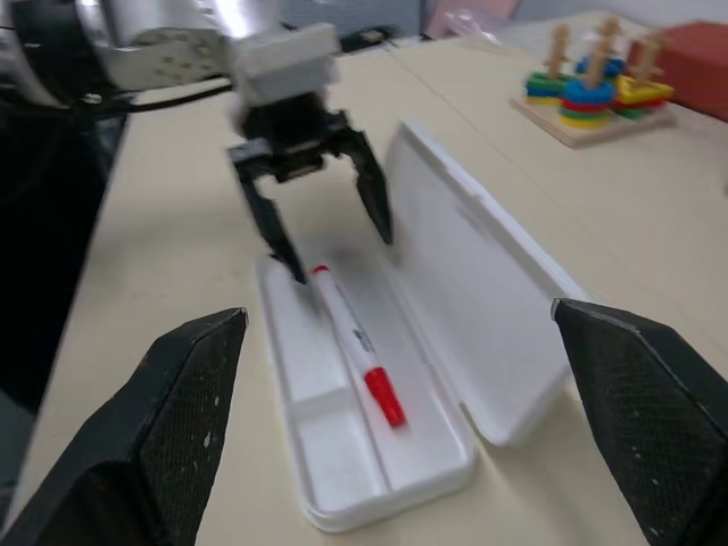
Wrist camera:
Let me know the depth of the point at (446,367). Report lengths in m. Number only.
0.276

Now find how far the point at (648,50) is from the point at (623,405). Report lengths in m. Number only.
0.524

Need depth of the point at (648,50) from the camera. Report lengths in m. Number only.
0.458

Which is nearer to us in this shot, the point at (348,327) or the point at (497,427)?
point at (497,427)

